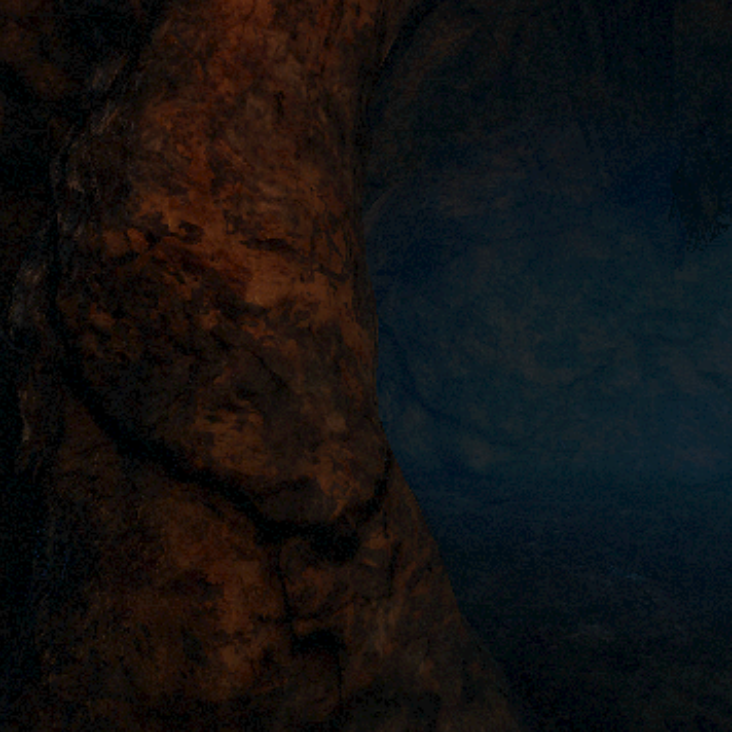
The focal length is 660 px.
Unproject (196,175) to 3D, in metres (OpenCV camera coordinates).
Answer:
(-0.67, -0.76, 2.49)

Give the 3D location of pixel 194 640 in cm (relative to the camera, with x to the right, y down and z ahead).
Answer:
(-59, 91, 244)

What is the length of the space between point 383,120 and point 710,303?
8383 millimetres

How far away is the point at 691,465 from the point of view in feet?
38.0

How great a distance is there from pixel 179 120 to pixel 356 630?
6.79ft

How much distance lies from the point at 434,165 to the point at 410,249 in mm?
2231

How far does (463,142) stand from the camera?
782cm

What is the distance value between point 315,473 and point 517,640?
233 centimetres

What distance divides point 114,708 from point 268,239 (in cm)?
177

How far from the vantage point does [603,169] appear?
360 inches

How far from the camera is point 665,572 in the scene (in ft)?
21.2

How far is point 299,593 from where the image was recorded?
251cm

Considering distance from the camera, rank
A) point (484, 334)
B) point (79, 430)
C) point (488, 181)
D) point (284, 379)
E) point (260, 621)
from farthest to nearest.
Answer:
point (484, 334), point (488, 181), point (79, 430), point (284, 379), point (260, 621)

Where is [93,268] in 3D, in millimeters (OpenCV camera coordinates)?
(-1118, -414, 2640)

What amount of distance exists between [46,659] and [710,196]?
23.5 ft

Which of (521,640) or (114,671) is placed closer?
(114,671)

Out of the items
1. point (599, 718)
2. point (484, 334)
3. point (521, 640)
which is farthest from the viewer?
point (484, 334)

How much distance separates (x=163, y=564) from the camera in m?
2.47

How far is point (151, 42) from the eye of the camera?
2737 millimetres

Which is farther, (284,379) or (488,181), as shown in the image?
(488,181)

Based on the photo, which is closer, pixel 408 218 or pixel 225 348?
pixel 225 348

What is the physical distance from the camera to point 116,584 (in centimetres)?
257

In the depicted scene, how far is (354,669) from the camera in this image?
266 cm
